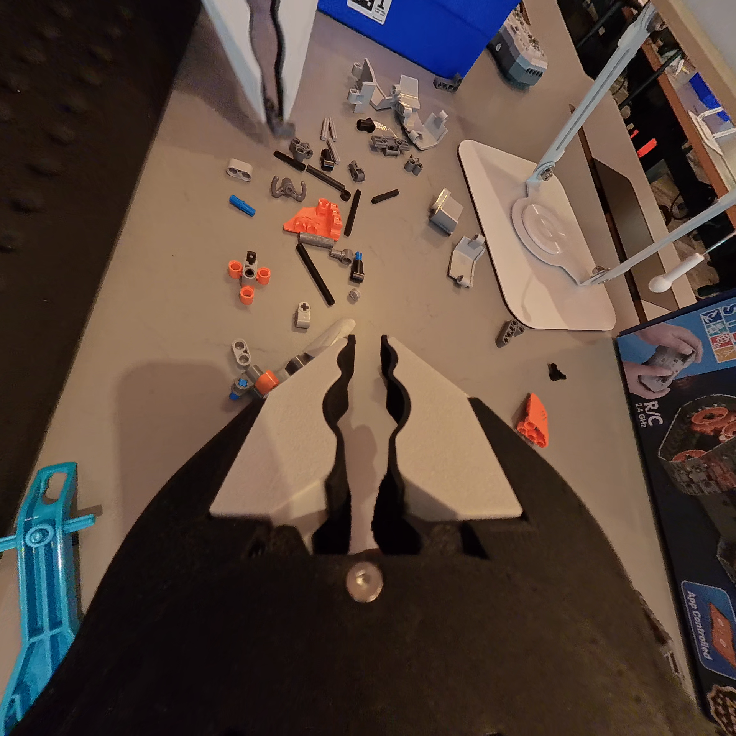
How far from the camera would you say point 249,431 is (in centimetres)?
8.2

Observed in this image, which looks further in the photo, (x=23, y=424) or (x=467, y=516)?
(x=23, y=424)

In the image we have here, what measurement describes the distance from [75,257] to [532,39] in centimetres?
60.2

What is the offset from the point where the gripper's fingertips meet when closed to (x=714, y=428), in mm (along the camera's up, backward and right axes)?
(-63, -93, 275)

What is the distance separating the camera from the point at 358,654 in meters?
0.04

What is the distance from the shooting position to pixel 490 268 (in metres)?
0.29

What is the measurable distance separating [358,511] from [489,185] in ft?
1.12

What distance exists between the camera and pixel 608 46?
6.373 feet

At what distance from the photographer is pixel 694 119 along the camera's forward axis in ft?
4.66

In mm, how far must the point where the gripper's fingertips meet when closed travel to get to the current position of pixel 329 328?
52

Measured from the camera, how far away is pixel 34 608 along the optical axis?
10.8 centimetres

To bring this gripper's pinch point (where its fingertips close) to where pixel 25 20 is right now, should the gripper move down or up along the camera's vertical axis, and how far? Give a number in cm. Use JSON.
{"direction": "up", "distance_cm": 16.7}

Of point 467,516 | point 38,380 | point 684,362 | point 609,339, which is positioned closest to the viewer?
point 467,516

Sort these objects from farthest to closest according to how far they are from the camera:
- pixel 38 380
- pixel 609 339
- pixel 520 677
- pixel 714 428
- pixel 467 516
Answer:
pixel 609 339, pixel 714 428, pixel 38 380, pixel 467 516, pixel 520 677

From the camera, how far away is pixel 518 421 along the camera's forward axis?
241 mm

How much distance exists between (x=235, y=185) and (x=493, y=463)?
0.23 metres

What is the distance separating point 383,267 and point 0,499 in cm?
22.8

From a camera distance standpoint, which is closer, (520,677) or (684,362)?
(520,677)

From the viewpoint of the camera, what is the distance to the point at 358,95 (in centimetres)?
26.7

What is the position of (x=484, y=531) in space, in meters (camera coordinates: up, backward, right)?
(-0.032, -0.061, 0.023)

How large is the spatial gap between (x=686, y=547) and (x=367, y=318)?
308 mm

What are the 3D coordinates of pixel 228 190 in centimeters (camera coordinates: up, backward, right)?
(11.7, -20.3, -9.2)

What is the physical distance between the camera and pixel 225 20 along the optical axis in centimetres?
16.5

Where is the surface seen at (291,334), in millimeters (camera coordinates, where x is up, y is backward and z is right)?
(21, -189, -47)

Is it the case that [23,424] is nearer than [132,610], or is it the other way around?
[132,610]

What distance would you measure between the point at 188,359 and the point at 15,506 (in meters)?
0.08

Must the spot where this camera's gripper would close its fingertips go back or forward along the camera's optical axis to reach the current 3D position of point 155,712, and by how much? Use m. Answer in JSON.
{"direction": "back", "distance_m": 0.115}
